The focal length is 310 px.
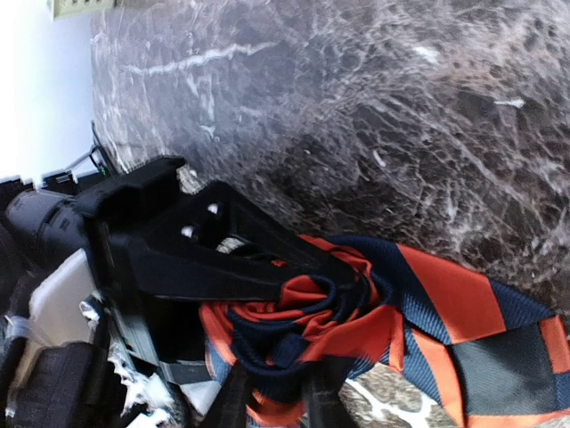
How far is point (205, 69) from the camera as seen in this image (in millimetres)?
170

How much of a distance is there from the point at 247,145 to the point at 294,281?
0.292 feet

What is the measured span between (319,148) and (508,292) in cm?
9.0

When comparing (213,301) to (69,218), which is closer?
(213,301)

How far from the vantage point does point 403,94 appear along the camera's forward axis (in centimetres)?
8.8

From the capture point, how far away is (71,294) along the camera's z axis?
9.6 cm

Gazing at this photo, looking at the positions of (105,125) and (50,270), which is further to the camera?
(105,125)

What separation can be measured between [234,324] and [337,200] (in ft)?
0.211

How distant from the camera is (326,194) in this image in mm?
128

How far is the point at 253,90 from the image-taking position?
14.3cm

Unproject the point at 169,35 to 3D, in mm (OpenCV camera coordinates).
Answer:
(-81, -136, 195)

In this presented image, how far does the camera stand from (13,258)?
117mm

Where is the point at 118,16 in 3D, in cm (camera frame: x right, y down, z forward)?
(-19.4, -24.2, 28.5)

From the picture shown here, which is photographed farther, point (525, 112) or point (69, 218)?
point (69, 218)

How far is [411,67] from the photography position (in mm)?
82

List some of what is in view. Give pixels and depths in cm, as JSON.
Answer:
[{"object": "roll", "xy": [329, 316], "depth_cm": 9.4}]

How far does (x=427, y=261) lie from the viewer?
9.5 cm

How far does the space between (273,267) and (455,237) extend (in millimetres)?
62
